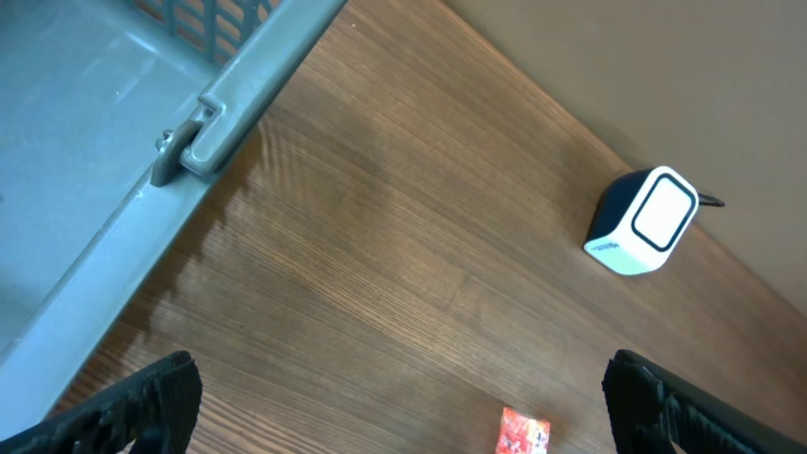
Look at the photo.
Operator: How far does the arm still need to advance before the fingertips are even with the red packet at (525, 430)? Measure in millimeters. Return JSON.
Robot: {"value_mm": 246}
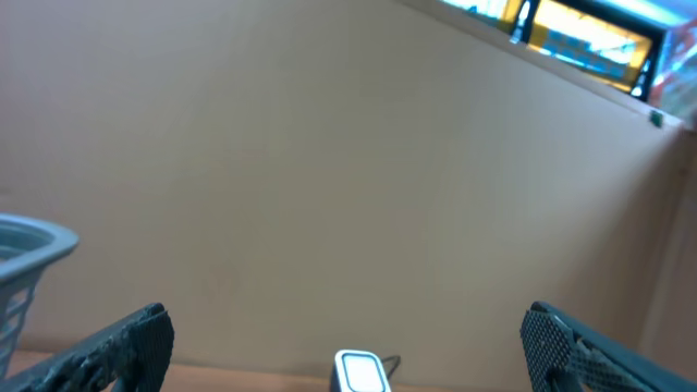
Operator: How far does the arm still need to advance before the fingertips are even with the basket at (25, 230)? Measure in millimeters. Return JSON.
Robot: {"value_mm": 224}
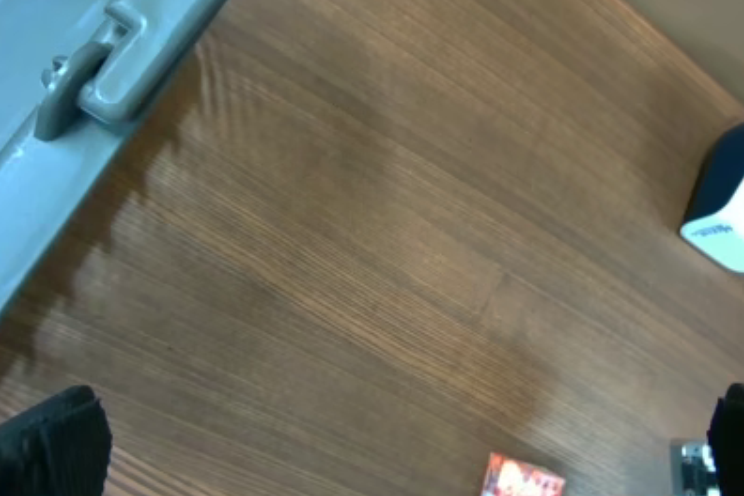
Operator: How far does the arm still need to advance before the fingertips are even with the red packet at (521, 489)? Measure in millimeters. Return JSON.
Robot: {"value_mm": 235}
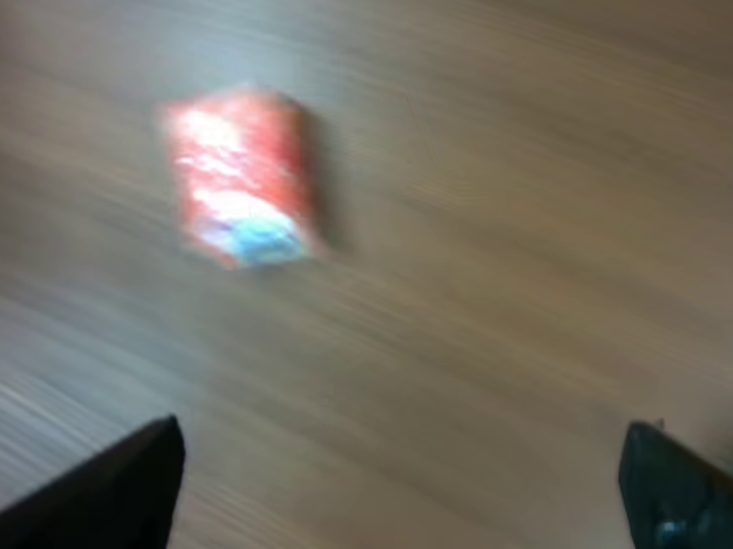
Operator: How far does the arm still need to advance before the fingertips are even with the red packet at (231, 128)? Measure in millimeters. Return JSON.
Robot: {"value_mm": 177}
